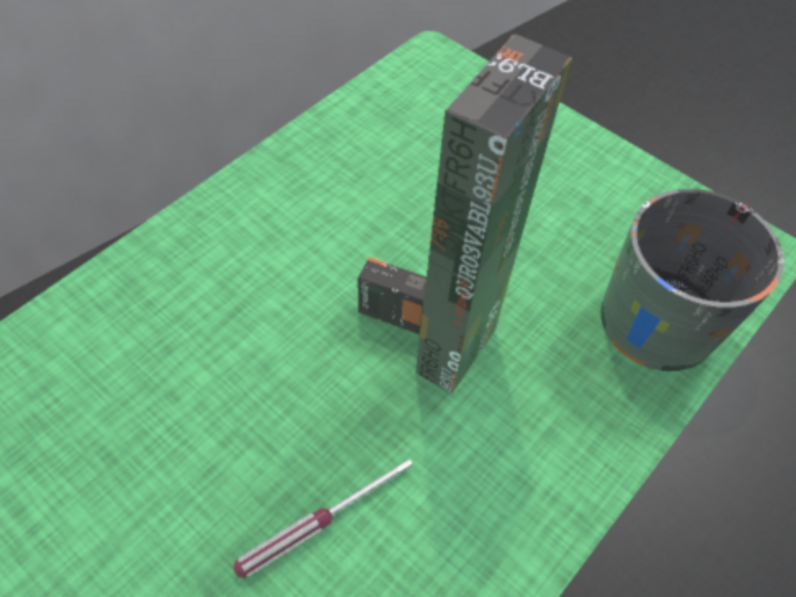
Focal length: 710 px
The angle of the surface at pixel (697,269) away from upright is 4°.
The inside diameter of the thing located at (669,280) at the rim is 88 millimeters.
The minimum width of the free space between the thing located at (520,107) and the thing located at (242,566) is 58 millimeters.
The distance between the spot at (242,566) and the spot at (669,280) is 364 millimeters.
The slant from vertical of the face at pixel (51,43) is 0°.
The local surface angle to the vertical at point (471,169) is 0°.
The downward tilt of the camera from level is 55°.
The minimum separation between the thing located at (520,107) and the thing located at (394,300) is 8 millimeters.
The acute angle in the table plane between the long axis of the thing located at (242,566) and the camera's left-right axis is 34°.
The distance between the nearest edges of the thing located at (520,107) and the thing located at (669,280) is 74 millimeters.
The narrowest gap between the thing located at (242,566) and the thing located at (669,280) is 171 millimeters.
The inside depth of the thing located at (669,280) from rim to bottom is 84 millimeters.
